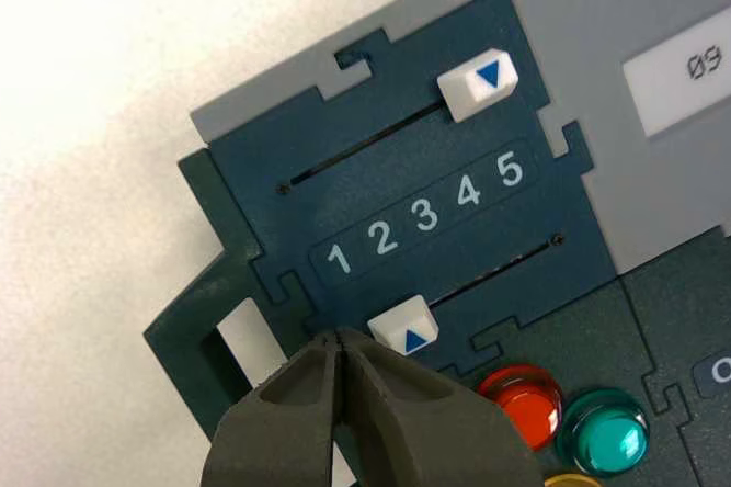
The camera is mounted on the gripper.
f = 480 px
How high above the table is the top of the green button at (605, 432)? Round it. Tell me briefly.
It reaches 4 inches.

